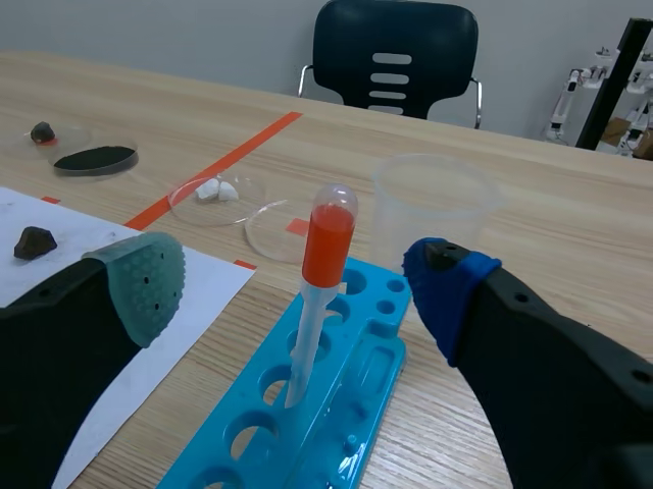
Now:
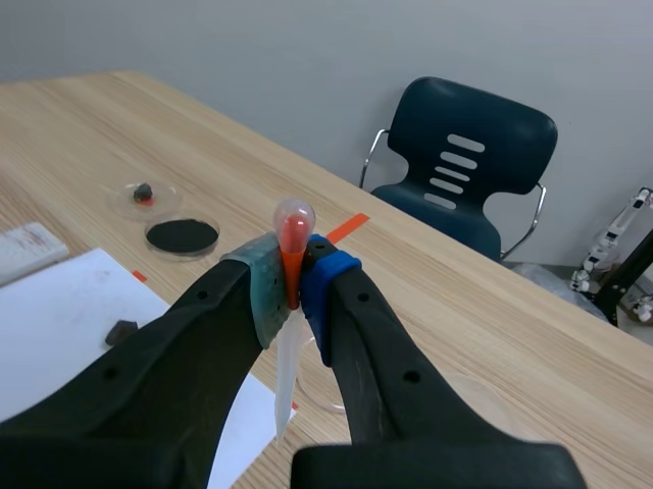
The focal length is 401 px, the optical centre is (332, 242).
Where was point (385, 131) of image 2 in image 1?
[309, 67]
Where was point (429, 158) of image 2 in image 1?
[360, 85]
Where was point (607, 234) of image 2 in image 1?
[552, 126]
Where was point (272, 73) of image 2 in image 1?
[177, 36]
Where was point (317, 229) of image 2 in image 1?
[249, 130]
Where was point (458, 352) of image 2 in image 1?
[422, 193]
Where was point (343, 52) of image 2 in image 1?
out of view
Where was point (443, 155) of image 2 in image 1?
[373, 77]
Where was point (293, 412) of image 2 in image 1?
[252, 272]
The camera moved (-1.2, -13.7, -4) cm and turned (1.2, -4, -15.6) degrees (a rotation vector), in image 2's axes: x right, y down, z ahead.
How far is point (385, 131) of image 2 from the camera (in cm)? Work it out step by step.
Same point in image 1: (309, 67)
Lens distortion: small
With the camera's turn undone = (309, 67) rotated by (-1.2, 4, 15.6) degrees = (383, 80)
Shift in y = 80 − 131 = -51 px
Pixels from centre = 80 − 242 = -162 px
Depth = (focal length × move down − pixels from centre × move ahead) ÷ shift = (401 × (-13.7) − (-162) × (-4)) ÷ (-51) = (-5493.7 − 648) ÷ (-51) = -6141.7 ÷ (-51) = 120.4 cm
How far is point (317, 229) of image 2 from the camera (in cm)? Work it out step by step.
Same point in image 1: (249, 130)
Lens distortion: small
With the camera's turn undone = (249, 130) rotated by (-1.2, 4, 15.6) degrees = (309, 126)
Shift in y = 126 − 229 = -103 px
Pixels from centre = 126 − 242 = -116 px
Depth = (focal length × move down − pixels from centre × move ahead) ÷ shift = (401 × (-13.7) − (-116) × (-4)) ÷ (-103) = (-5493.7 − 464) ÷ (-103) = -5957.7 ÷ (-103) = 57.8 cm
